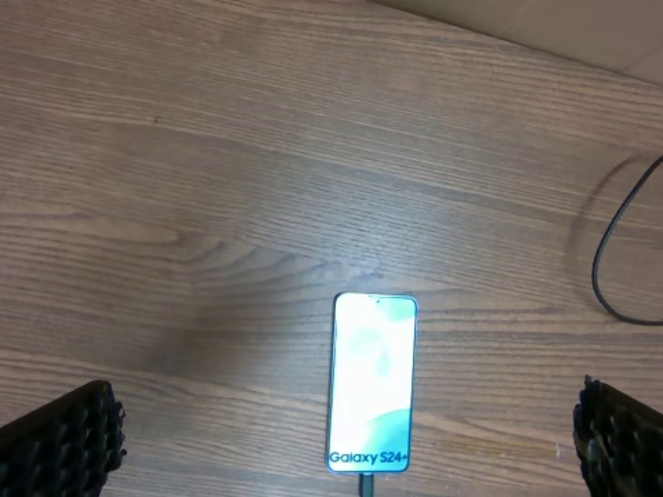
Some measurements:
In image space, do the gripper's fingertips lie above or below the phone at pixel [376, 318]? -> below
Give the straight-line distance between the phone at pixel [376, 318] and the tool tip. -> about 0.312 metres
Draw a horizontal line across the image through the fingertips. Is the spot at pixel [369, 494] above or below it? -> below
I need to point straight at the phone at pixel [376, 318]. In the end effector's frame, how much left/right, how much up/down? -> right: 0.037 metres; down: 0.161 metres
